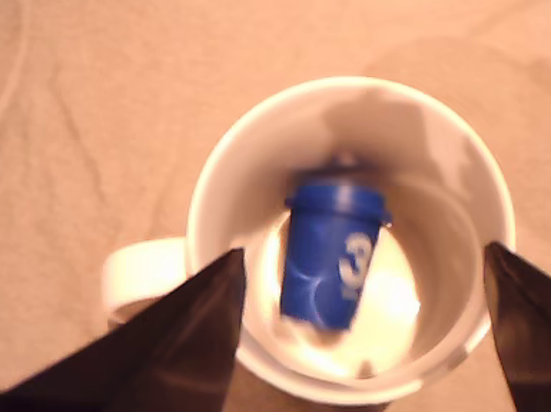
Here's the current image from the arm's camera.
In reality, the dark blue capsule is 2.5 centimeters wide.
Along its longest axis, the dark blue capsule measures 4.2 centimeters.
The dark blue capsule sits 18.4 centimeters from the camera.
